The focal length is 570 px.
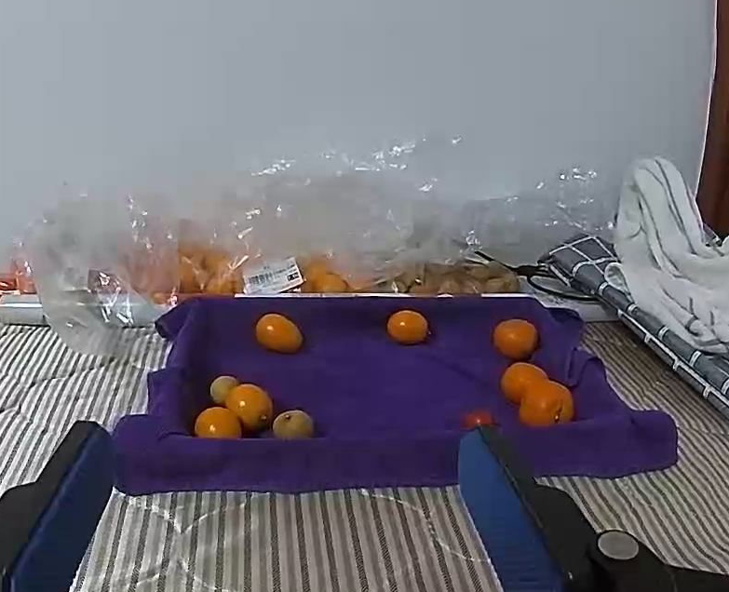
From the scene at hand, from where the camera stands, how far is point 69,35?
0.511m

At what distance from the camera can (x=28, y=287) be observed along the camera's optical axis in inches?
20.08

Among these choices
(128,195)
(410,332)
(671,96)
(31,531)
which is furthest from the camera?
(671,96)

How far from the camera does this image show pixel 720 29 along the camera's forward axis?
0.630 meters

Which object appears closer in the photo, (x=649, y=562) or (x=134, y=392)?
(x=649, y=562)

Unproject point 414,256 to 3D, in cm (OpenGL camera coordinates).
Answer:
(5.3, 4.1, -60.0)

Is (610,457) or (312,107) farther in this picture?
(312,107)

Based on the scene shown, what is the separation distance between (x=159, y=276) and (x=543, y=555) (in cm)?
50.0

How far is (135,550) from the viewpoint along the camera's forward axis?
28.9 cm

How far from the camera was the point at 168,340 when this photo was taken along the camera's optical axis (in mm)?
498

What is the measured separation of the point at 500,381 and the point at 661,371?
0.600 ft

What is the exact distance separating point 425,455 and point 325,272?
0.274 metres

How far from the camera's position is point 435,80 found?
0.610 m

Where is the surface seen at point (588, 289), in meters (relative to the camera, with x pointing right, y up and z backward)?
(0.238, 0.006, -0.573)

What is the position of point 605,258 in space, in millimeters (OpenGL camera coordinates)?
(271, 40, -600)

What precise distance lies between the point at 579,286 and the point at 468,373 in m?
0.202

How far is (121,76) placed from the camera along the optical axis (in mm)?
544

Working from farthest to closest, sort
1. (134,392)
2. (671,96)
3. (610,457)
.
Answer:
(671,96), (134,392), (610,457)

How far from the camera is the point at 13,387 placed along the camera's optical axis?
41.2cm

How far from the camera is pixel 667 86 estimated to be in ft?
2.169

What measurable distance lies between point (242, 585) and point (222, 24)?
524 millimetres

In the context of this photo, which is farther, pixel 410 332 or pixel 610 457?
pixel 410 332

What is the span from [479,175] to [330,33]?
0.224m
